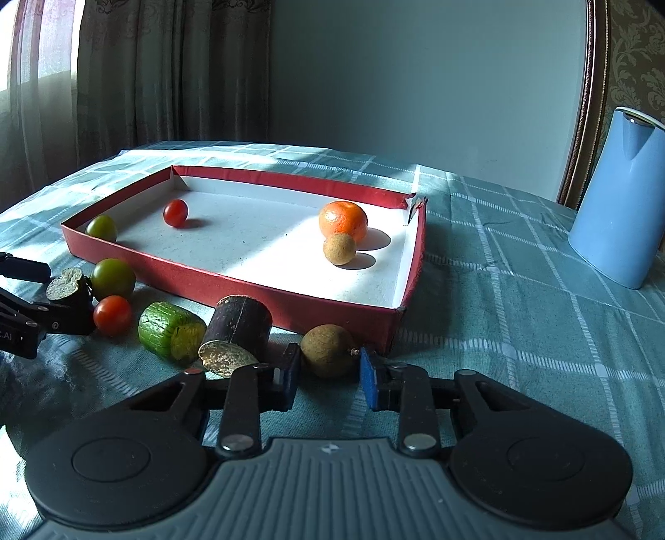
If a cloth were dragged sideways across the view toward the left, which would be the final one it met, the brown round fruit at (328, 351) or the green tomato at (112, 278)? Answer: The green tomato.
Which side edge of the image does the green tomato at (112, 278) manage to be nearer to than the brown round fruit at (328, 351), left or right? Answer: Left.
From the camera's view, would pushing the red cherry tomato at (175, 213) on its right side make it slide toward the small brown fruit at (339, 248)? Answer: No.
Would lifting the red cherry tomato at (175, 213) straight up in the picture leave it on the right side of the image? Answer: No.
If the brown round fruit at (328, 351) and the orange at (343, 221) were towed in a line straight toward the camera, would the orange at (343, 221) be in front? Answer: No.
